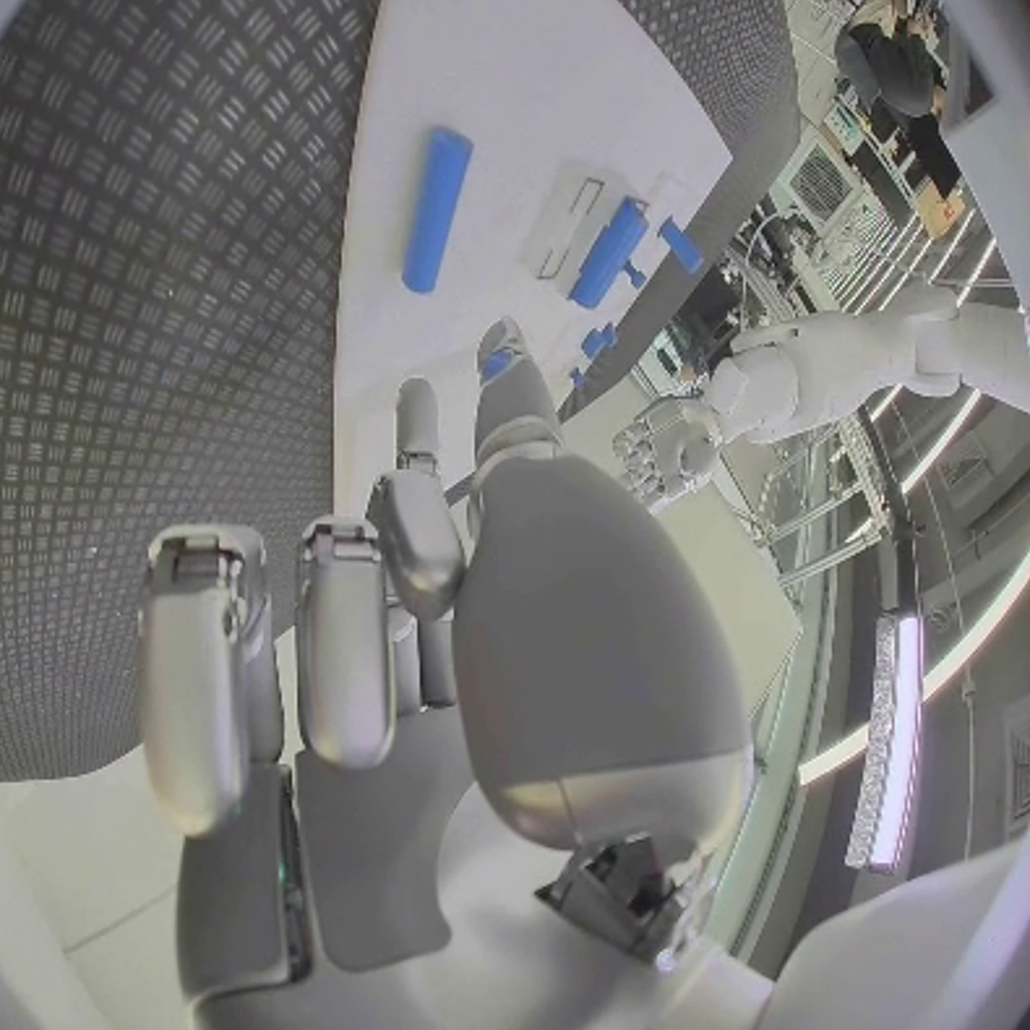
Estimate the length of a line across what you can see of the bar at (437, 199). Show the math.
Physical size ≈ 5.0 cm
Endpoints: (420, 293), (451, 132)
Size in pixels = sqrt((451 - 420)^2 + (293 - 132)^2) = 164 px
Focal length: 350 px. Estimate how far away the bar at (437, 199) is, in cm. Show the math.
Distance = focal length * physical size / size in pixels = 350 * 5.0 / 164 = 10.7 cm
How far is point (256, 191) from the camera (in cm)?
7.7
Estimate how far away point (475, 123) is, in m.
0.10
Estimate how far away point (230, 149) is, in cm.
6.3
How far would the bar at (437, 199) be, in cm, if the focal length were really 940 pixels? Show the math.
Distance = focal length * physical size / size in pixels = 940 * 5.0 / 164 = 28.7 cm
